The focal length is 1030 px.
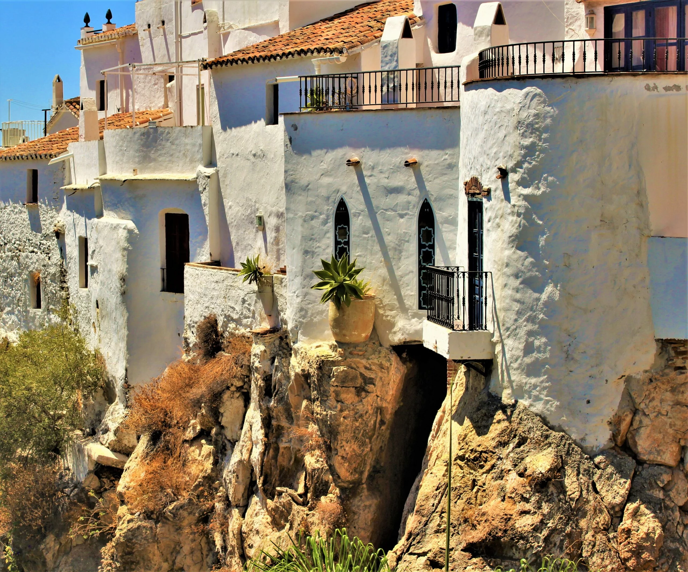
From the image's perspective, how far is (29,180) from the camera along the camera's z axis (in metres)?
34.2

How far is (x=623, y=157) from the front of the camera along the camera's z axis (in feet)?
51.4

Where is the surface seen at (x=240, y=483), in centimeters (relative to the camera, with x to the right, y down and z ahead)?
(-231, 440, 2286)

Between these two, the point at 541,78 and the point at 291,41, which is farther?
the point at 291,41

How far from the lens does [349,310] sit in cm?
1978

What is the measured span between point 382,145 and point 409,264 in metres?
2.34

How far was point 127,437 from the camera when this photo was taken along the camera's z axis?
2783cm

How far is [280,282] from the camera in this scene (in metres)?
22.9

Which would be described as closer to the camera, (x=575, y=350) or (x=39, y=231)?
(x=575, y=350)

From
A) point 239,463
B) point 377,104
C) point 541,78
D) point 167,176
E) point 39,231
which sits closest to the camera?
point 541,78

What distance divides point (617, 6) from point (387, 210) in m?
5.81

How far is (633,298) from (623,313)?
0.27 meters

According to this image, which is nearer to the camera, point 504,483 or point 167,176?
point 504,483

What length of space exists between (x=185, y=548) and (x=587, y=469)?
11836mm

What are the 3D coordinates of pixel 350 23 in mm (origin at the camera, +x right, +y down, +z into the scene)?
(153, -6375, 24969)

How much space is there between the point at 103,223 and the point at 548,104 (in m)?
16.6

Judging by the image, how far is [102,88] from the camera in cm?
3916

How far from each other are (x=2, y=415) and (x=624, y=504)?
20.3 metres

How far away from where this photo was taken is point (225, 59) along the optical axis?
25469mm

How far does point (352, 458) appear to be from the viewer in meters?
20.0

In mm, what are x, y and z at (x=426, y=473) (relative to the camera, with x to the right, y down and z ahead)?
(1474, 3338, 18328)

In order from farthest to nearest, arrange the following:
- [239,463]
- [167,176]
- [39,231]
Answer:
1. [39,231]
2. [167,176]
3. [239,463]

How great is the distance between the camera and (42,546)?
28.7 m
